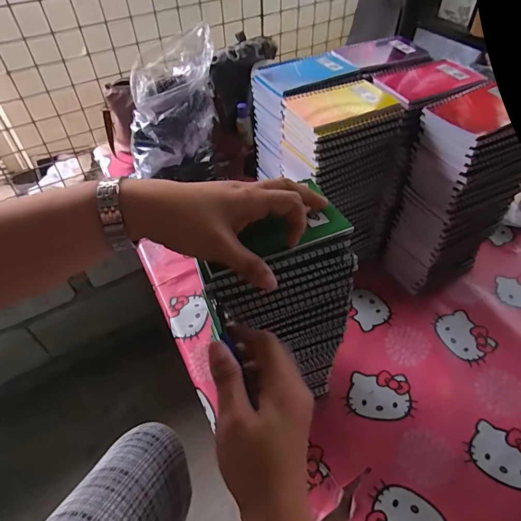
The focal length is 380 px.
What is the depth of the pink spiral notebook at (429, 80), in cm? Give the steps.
Edges: (373, 81), (486, 78)
Physical size ~ 16.2 cm
Apparent size = sqrt((486 - 373)**2 + (81 - 78)**2) = 113 px
Depth = focal length * physical size / apparent size = 380 * 16.2 / 113 = 54.5 cm
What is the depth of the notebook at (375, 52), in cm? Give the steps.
Edges: (332, 52), (430, 58)
Physical size ~ 15.6 cm
Apparent size = sqrt((430 - 332)**2 + (58 - 52)**2) = 98 px
Depth = focal length * physical size / apparent size = 380 * 15.6 / 98 = 60.5 cm
